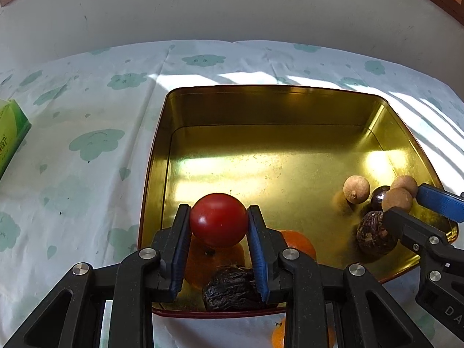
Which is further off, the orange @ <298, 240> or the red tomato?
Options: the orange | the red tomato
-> the orange
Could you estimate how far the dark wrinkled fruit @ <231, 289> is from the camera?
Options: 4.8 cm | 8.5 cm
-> 8.5 cm
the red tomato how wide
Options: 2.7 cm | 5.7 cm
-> 2.7 cm
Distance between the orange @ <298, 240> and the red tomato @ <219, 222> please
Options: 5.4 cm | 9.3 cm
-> 5.4 cm
